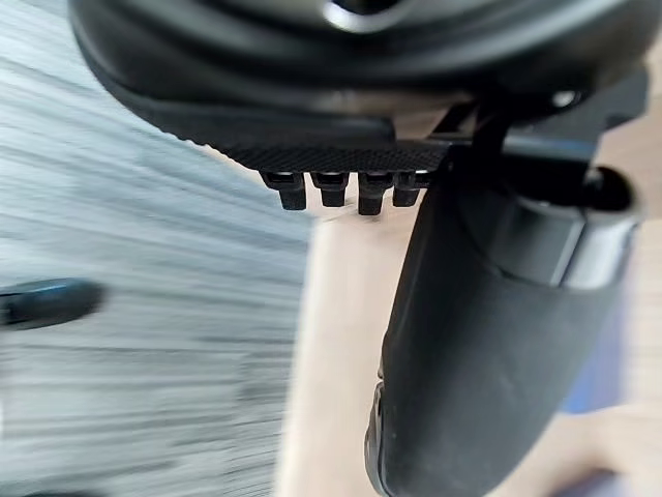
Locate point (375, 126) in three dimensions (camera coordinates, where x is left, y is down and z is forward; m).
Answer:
(-0.005, -0.024, 0.055)

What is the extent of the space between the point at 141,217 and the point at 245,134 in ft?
2.003

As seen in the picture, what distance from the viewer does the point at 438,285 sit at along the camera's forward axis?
5.7cm

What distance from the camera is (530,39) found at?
0.040m

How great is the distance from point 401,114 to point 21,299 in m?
0.634

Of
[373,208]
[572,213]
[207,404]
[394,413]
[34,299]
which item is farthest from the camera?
[207,404]

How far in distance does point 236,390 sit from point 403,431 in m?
0.652

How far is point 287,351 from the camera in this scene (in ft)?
2.327

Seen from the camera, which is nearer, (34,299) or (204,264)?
(34,299)

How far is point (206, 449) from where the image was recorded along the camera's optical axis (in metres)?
0.594

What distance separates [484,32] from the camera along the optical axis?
0.040m

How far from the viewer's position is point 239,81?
0.047m

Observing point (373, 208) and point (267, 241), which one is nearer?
point (373, 208)

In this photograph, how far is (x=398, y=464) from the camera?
74mm

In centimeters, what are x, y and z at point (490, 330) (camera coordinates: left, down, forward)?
(-2.5, 1.1, 5.3)

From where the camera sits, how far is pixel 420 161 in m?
0.076

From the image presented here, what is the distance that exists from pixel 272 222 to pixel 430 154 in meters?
0.670

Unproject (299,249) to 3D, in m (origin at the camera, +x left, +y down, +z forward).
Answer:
(0.111, -0.035, 0.747)

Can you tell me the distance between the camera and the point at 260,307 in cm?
67.9

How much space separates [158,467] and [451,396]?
684 millimetres

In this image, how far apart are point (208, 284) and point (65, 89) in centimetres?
39.8

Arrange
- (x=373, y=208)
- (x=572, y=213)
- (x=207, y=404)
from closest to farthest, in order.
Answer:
(x=572, y=213), (x=373, y=208), (x=207, y=404)

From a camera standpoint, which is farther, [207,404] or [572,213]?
[207,404]
